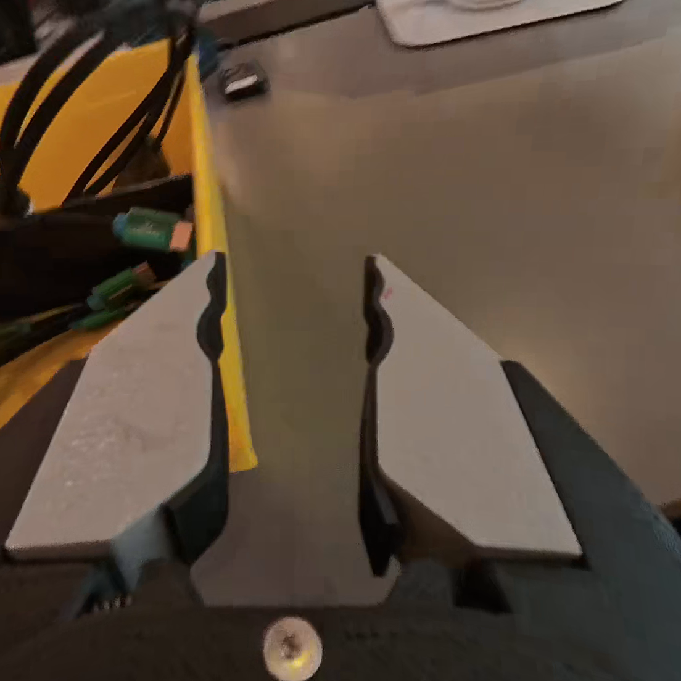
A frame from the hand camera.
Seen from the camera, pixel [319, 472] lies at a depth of 24.6 centimeters.
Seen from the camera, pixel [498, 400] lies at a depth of 8.9 centimeters.
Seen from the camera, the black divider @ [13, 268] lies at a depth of 27.8 centimeters.
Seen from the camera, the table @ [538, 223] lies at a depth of 32.5 centimeters.
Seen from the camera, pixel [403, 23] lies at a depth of 51.7 centimeters.
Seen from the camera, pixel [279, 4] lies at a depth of 61.1 centimeters.
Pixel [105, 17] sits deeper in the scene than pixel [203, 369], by 6.9 centimeters.
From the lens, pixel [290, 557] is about 22.5 centimeters away.
